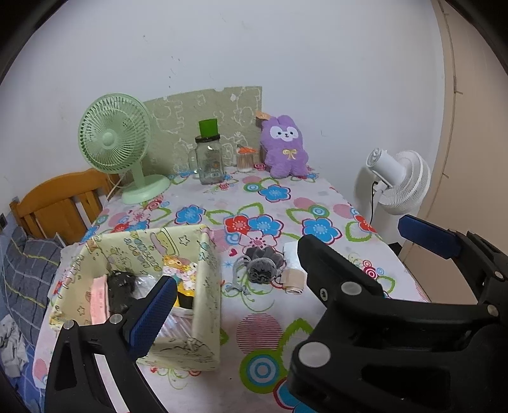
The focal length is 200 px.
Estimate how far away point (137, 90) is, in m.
0.45
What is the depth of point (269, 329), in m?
0.22
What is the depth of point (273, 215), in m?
0.42
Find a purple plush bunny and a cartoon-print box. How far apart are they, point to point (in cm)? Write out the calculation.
Purple plush bunny: pixel (286, 148), depth ≈ 54.5 cm
Cartoon-print box: pixel (206, 286), depth ≈ 17.3 cm
Offset in the image plane ≈ 31.0 cm
Depth offset = 54.5 - 17.3 = 37.2 cm
Straight-line distance = √(offset in the image plane² + depth offset²) = √(31.0² + 37.2²) = 48.4 cm
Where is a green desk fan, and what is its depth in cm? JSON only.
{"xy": [114, 140], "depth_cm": 34.1}
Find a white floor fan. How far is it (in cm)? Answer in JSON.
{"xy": [400, 181], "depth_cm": 58.9}
